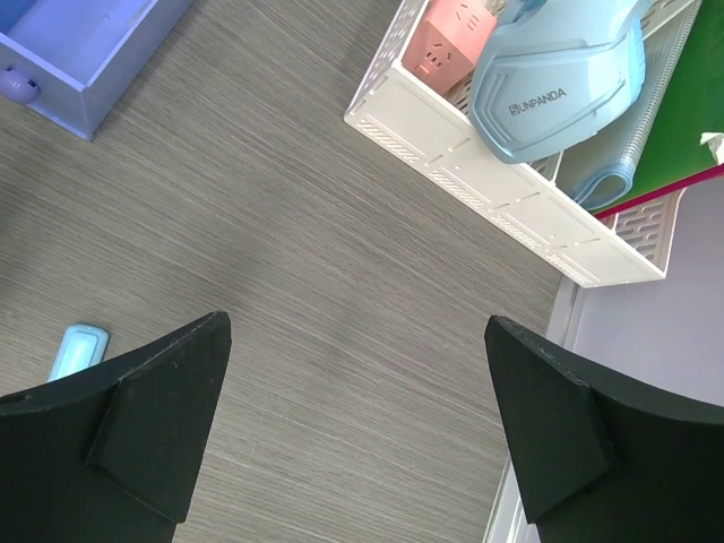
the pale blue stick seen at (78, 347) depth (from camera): 26.4 cm
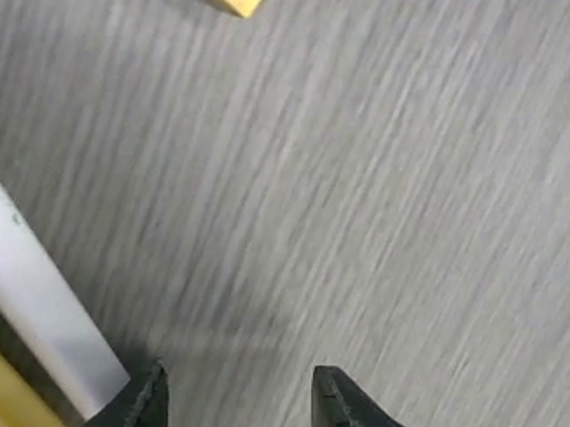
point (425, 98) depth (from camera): 15.3 cm
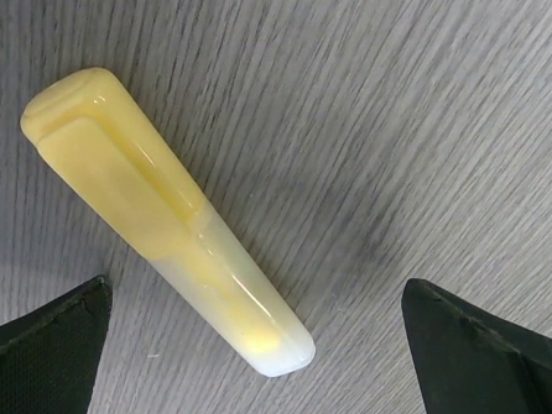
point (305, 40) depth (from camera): 10.8 cm
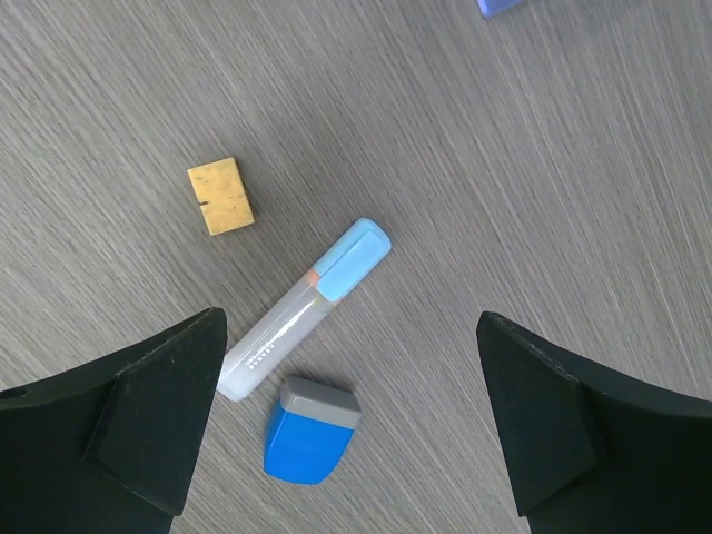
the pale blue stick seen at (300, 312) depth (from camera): 22.2 cm
